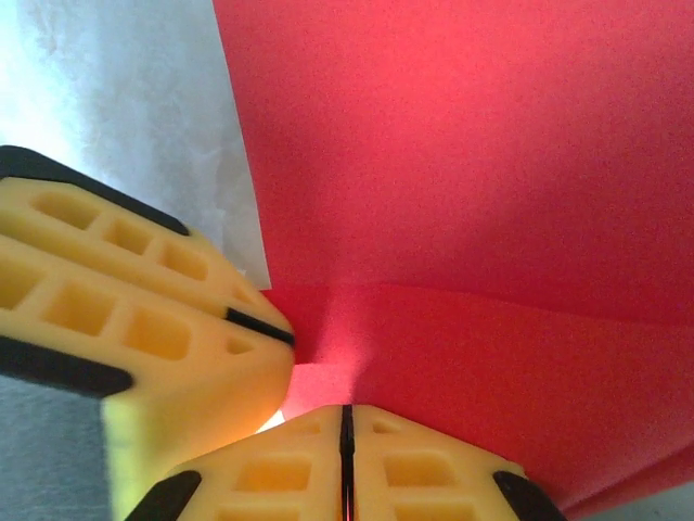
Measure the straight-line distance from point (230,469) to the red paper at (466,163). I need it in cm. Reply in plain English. Roughly 5.8 cm in a straight line.
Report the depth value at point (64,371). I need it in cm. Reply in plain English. Approximately 5.3 cm.
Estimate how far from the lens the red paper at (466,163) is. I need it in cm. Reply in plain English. It's 6.4 cm away.
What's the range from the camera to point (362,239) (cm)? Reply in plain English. Depth: 8.1 cm.
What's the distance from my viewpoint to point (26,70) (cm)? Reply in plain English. Roughly 16.8 cm from the viewpoint.
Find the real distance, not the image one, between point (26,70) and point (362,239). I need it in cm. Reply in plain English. Looks like 17.3 cm.
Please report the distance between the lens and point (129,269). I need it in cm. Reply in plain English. Somewhere near 7.7 cm.
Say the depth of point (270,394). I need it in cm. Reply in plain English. Around 8.3 cm.
